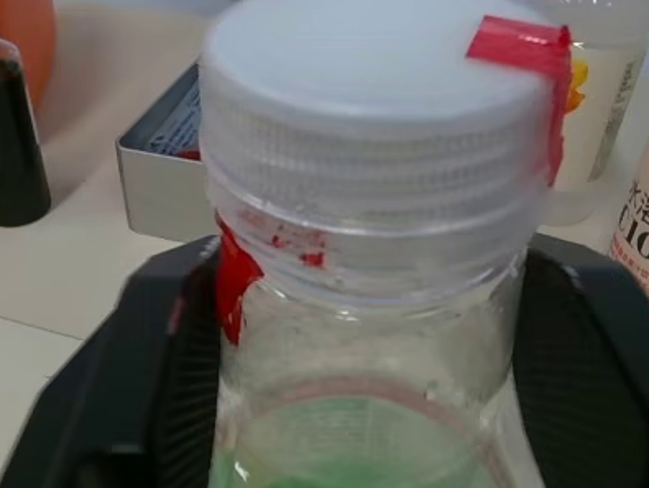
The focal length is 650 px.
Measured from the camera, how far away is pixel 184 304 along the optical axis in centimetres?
7.4

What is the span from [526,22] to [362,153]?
0.03 m

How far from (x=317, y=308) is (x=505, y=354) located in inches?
1.19

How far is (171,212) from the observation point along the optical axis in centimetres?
31.6

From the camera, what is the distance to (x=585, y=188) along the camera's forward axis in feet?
1.17

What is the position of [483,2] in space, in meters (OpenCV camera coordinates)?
(0.020, -0.031, 0.082)

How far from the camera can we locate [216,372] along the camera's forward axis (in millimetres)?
87

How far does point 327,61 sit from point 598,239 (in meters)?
0.32

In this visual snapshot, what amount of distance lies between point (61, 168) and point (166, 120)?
0.251 ft

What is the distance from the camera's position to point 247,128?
0.07 m

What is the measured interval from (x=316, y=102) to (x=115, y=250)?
291 mm

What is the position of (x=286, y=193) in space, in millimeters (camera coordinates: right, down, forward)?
(-4, -5, 66)

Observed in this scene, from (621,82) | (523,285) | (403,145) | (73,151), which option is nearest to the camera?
(403,145)

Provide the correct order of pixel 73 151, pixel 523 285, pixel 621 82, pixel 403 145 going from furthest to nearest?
pixel 73 151 → pixel 621 82 → pixel 523 285 → pixel 403 145

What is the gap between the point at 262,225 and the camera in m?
0.07

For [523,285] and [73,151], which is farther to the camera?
[73,151]

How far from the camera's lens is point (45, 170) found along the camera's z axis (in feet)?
1.18

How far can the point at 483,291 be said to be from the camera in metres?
0.08

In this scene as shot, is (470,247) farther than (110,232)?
No

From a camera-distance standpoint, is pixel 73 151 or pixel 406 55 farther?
pixel 73 151

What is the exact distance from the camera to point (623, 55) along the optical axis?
0.31 metres

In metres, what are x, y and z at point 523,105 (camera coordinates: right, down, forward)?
(0.020, -0.014, 0.065)
